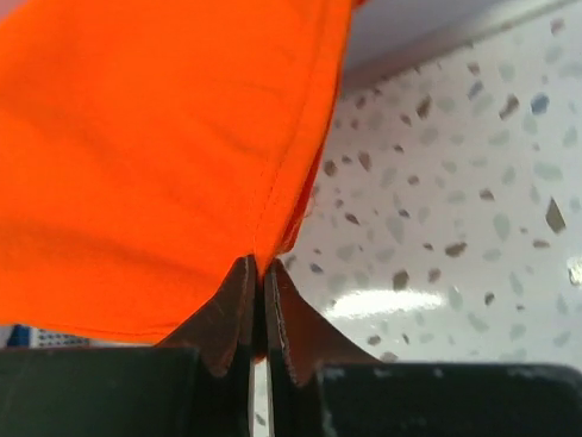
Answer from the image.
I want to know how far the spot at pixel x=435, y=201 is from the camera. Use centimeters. 42.5 cm
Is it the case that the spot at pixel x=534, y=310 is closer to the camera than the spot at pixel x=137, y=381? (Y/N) N
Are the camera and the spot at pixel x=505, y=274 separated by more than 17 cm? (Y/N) Y
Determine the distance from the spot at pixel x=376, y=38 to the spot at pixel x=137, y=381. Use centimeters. 45.0 cm
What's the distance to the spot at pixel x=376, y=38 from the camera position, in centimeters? 43.6 cm
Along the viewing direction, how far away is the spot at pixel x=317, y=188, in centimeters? 50.1 cm
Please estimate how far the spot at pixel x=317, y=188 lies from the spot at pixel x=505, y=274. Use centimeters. 20.1 cm
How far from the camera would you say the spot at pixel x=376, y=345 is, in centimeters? 44.1 cm
